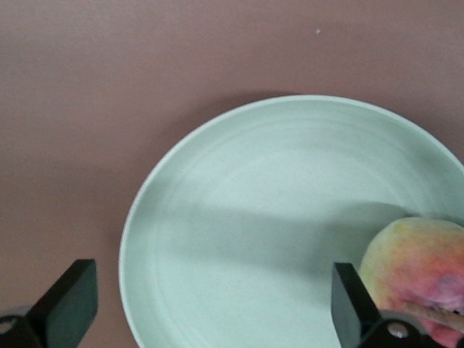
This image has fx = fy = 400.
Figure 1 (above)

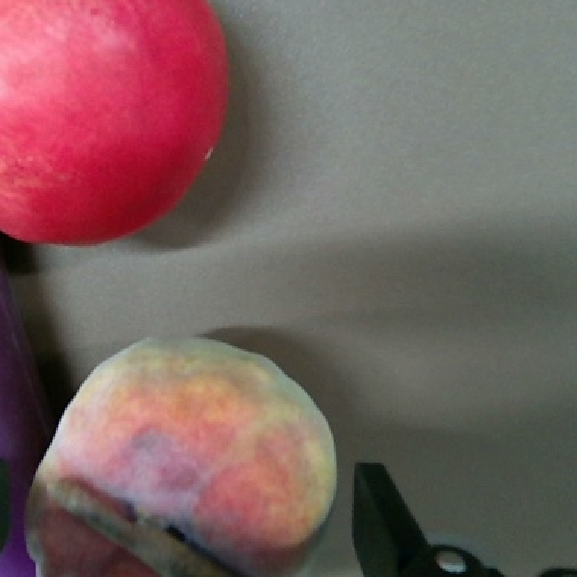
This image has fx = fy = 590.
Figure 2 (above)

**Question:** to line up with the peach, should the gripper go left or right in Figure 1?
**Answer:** right

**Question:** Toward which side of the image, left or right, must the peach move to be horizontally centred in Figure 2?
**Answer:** right

